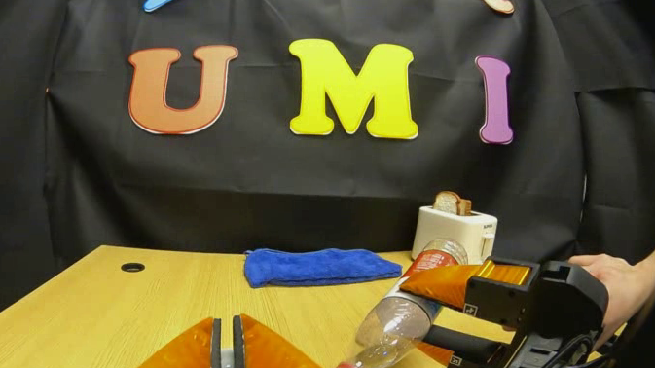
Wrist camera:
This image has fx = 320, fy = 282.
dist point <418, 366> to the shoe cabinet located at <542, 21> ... Not in this picture.
